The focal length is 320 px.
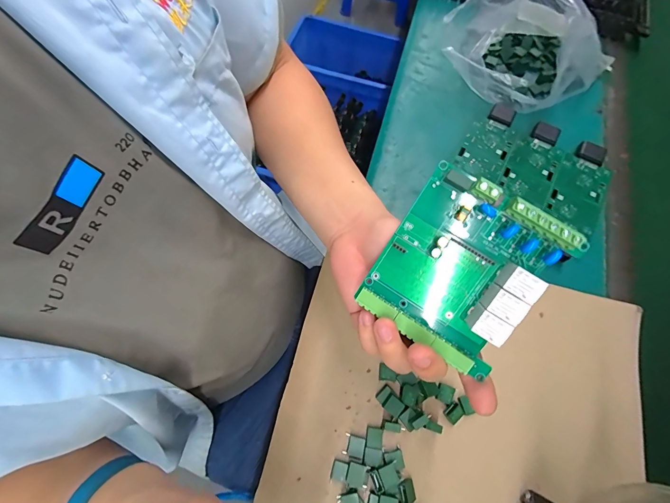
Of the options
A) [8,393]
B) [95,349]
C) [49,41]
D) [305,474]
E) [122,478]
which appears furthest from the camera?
[305,474]

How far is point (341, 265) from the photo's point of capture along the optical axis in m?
0.275

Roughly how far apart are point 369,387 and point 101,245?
264mm

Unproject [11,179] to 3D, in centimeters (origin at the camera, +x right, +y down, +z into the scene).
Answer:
(-15.3, -3.4, 15.3)

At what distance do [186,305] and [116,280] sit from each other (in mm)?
59

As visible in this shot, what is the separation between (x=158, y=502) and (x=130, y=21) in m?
0.299

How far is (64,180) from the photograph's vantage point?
17.4 centimetres

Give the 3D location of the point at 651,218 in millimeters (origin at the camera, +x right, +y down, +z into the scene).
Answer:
(395, -42, 405)

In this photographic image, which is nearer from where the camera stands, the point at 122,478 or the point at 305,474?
the point at 122,478

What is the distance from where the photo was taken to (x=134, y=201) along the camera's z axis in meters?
0.212

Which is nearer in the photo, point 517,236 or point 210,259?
point 517,236

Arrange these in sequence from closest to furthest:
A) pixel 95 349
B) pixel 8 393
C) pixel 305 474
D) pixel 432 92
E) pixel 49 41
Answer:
pixel 49 41
pixel 8 393
pixel 95 349
pixel 305 474
pixel 432 92

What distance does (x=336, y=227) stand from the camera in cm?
28.6

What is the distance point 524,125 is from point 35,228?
0.512 metres

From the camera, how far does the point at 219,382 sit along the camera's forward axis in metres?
0.348

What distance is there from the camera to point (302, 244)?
0.384 meters

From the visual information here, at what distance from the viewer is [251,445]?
1.558ft

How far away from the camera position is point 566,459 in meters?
0.314

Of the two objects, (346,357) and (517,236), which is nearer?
(517,236)

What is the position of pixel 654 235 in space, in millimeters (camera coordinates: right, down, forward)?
(392, -20, 398)

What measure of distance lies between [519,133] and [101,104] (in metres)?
0.456

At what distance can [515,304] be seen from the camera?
8.01 inches

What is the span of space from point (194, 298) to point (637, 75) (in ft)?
2.399
